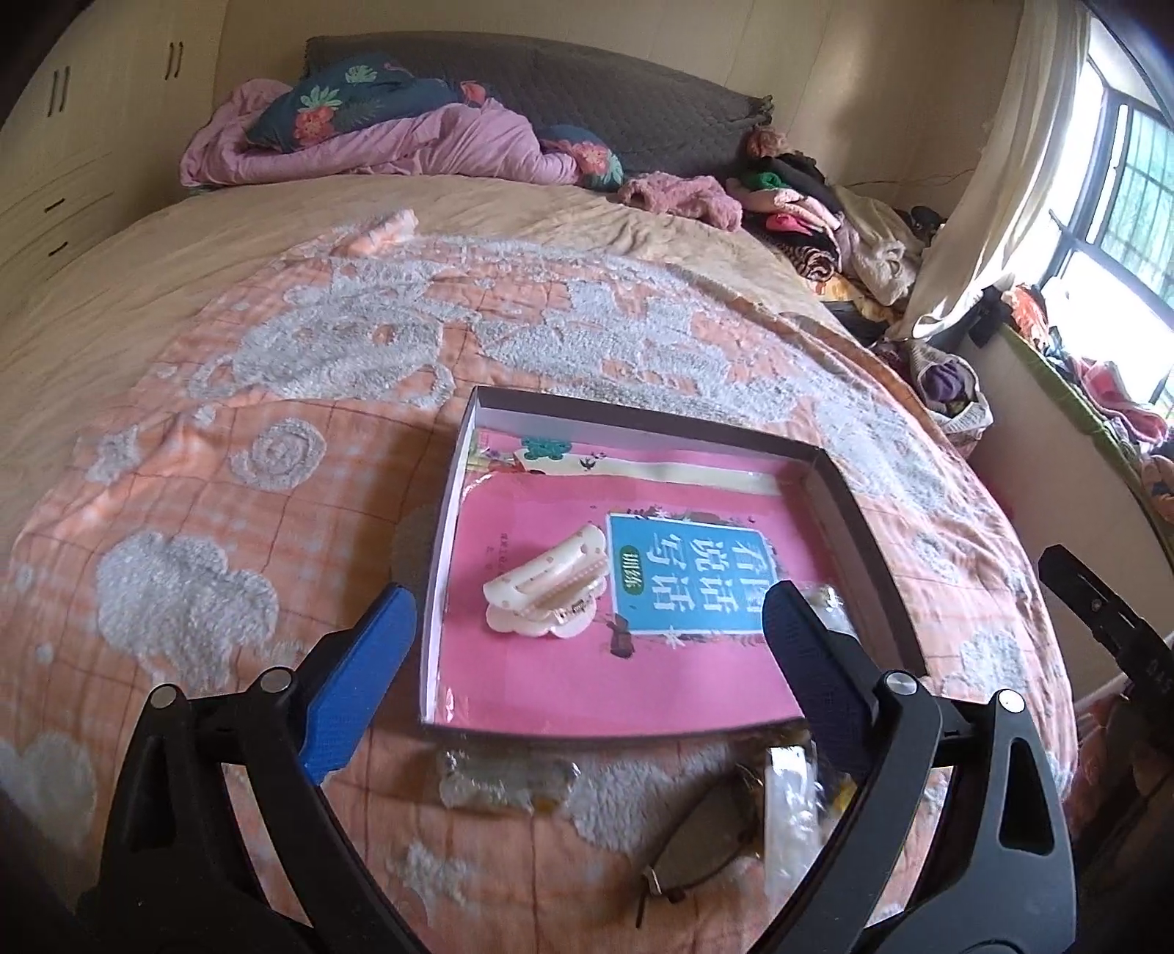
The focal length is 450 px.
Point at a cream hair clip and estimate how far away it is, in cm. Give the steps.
Position in the image: (552, 591)
Edge pixels: (495, 630), (607, 564)
Span in the image = √((607 - 495)² + (630 - 564)²) = 130 px
Physical span ≈ 6.9 cm
Depth = focal length × physical span / span in the image = 450 × 6.9 / 130 = 23.9 cm
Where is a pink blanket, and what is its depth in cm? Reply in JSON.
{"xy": [491, 140], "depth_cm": 108.0}
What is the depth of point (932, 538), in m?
0.369
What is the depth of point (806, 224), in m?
1.336
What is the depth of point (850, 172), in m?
1.683
